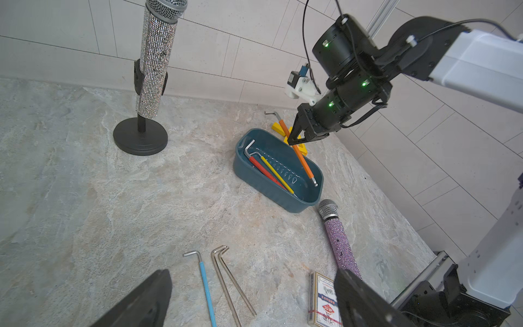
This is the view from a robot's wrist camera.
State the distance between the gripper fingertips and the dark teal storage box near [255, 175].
That's about 33.8 cm.

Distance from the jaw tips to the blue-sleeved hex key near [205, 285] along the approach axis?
The blue-sleeved hex key near [205, 285]: 12.1 cm.

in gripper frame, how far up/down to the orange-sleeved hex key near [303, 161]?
The gripper should go 11.3 cm down.

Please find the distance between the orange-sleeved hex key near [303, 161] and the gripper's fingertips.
I'd put it at 41.5 cm.

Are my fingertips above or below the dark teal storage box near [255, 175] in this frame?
In the frame, the fingertips are below the dark teal storage box near [255, 175].

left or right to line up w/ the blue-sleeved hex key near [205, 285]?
Hmm, left.

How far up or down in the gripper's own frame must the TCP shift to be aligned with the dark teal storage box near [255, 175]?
You'd move 11.8 cm down.

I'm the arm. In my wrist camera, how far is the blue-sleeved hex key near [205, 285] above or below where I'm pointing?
I'd say 19.9 cm down.

